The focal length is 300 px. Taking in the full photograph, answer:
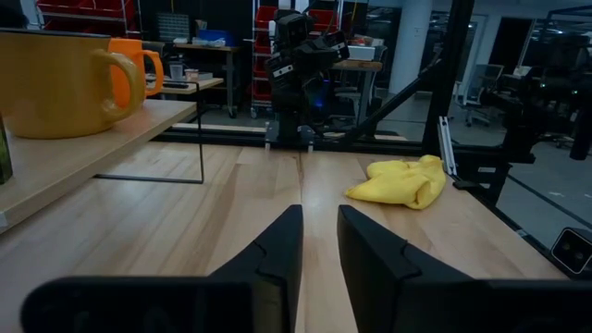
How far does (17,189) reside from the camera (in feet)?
0.654

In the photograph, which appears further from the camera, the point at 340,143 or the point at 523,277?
the point at 340,143

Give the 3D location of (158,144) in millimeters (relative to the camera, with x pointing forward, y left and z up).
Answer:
(746, 348, 62)

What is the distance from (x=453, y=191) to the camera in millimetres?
600

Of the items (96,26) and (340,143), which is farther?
(96,26)

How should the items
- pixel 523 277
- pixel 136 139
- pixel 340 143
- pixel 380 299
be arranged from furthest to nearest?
1. pixel 340 143
2. pixel 523 277
3. pixel 136 139
4. pixel 380 299

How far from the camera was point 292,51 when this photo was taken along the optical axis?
558mm

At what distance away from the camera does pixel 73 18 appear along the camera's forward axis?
3.695 meters

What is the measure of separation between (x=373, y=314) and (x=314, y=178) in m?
0.546

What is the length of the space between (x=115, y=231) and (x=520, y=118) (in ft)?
2.949

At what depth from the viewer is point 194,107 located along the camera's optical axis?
1.623ft

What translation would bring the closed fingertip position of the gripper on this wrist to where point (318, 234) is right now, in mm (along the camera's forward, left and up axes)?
(324, -20, -75)

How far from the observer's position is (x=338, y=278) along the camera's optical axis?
0.354 meters

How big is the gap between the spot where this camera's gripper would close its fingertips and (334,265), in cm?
28.7

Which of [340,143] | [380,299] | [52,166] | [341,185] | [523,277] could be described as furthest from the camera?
[340,143]

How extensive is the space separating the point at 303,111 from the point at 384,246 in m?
0.672

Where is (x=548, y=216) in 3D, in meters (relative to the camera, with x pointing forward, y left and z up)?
(2.292, -1.933, -0.366)

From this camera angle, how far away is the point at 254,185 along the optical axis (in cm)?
56.8

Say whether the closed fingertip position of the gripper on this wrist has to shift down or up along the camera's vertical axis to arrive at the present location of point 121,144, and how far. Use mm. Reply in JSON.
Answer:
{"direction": "up", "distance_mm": 43}

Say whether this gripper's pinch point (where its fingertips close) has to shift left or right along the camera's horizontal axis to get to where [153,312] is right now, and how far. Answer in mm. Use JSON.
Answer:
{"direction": "left", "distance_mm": 27}

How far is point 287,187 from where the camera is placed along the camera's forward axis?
569mm

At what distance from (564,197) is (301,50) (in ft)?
10.420

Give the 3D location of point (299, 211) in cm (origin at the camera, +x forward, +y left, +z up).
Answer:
(9.7, 0.0, -1.3)

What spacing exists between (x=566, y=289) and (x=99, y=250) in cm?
44.6

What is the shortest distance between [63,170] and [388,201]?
1.458 feet

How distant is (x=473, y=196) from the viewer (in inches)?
22.93

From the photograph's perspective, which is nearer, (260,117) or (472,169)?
(472,169)
